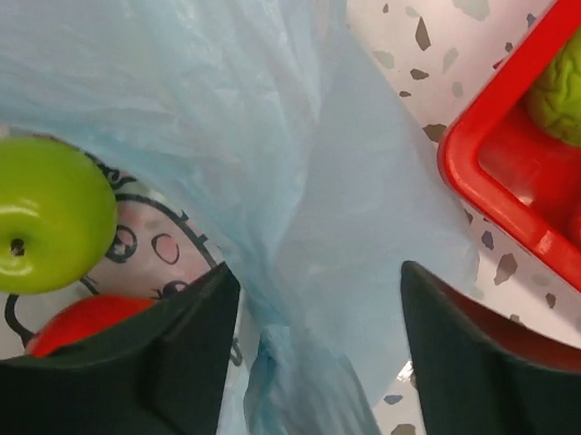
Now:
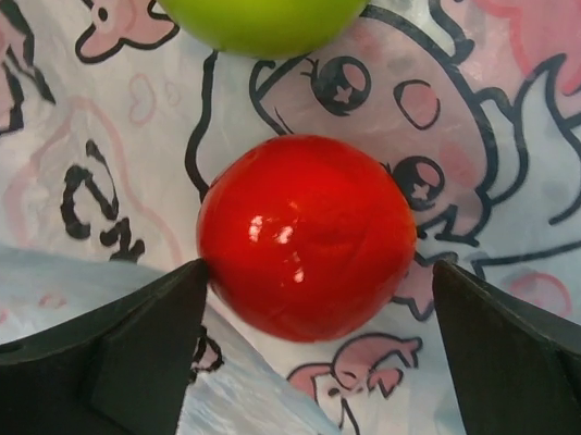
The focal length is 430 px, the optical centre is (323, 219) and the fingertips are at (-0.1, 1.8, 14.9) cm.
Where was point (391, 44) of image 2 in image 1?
[144, 213]
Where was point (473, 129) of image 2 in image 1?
[202, 260]
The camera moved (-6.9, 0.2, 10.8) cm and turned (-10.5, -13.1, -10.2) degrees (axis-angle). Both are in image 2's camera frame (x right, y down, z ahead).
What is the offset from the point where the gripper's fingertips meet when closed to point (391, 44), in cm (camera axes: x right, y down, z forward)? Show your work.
Same point in image 1: (144, 213)
Lens distortion: small
With the camera's turn undone = (144, 213) rotated by (10.5, 13.1, 10.2) degrees = (258, 114)
Parallax in x = 258 − 391 = -133 px
Pixels from centre = 258 − 323 = -65 px
Depth = (focal length × move right − pixels from centre × move ahead) / parallax = (430 × (-6.9) − (-65) × 10.8) / (-133) = (-2967 − (-702)) / (-133) = -2265 / (-133) = 17.0 cm
Right of the camera = (x − centre x) × depth / focal length = (391 − 323) × 17.0 / 430 = 2.7 cm
Down from the camera = (y − centre y) × depth / focal length = (44 − 219) × 17.0 / 430 = -6.9 cm
From the fingertips = (right, down, depth) − fingertips = (2.7, -6.9, 17.0) − (-0.1, 1.8, 14.9) = (2.8, -8.7, 2.1) cm
Between the fingers? no
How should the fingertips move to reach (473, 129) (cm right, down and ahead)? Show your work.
Same point in image 1: (202, 260)
Lens distortion: small
With the camera's turn undone = (202, 260) rotated by (10.5, 13.1, 10.2) degrees = (305, 168)
Parallax in x = 305 − 473 = -168 px
Pixels from centre = 305 − 323 = -18 px
Depth = (focal length × move right − pixels from centre × move ahead) / parallax = (430 × (-6.9) − (-18) × 10.8) / (-168) = (-2967 − (-194.4)) / (-168) = -2772.6 / (-168) = 16.5 cm
Right of the camera = (x − centre x) × depth / focal length = (473 − 323) × 16.5 / 430 = 5.8 cm
Down from the camera = (y − centre y) × depth / focal length = (129 − 219) × 16.5 / 430 = -3.5 cm
From the fingertips = (right, down, depth) − fingertips = (5.8, -3.5, 16.5) − (-0.1, 1.8, 14.9) = (5.9, -5.3, 1.6) cm
Between the fingers? no
